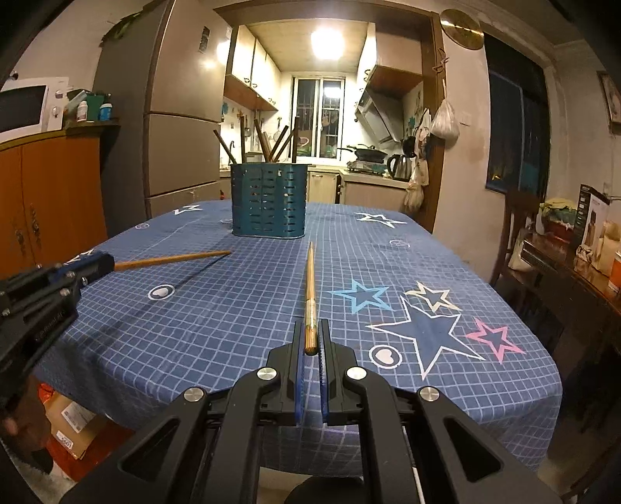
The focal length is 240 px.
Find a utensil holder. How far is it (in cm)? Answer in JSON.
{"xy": [268, 193], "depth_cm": 42.3}
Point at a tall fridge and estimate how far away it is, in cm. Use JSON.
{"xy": [179, 93], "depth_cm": 74.2}
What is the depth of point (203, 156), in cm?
107.8
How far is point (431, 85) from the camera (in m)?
1.081
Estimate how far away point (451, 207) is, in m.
1.300
